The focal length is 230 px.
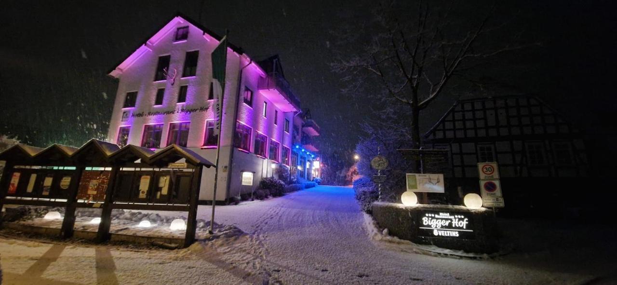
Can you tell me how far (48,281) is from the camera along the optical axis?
4.08m

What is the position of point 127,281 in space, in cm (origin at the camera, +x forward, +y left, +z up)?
(422, 333, -255)

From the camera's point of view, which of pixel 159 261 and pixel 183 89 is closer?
pixel 159 261

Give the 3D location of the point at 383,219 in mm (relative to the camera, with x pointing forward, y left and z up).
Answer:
(8461, -2760, -2840)

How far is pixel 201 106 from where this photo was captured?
664 inches

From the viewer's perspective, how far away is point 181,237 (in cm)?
630

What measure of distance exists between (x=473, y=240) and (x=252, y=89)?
55.8 feet

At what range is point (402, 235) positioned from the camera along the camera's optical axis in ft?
25.8

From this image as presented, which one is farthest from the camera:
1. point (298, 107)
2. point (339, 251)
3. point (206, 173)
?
point (298, 107)

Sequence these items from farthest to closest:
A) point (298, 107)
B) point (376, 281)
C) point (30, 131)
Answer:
point (30, 131), point (298, 107), point (376, 281)

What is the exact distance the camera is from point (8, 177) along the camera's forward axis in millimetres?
7652

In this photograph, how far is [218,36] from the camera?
58.0 ft

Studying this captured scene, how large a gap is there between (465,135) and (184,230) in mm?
20817

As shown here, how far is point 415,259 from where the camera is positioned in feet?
20.8

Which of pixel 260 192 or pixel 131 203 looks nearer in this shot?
pixel 131 203

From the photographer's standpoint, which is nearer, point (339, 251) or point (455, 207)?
point (339, 251)

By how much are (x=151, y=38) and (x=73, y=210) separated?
17935mm

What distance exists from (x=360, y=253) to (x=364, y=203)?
231 inches

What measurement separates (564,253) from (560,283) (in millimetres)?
3956

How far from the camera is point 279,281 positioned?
4.50 metres

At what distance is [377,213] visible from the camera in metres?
8.88

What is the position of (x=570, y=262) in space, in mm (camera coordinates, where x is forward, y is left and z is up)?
(6738, -7697, -3506)

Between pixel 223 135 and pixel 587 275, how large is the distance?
16.7 metres
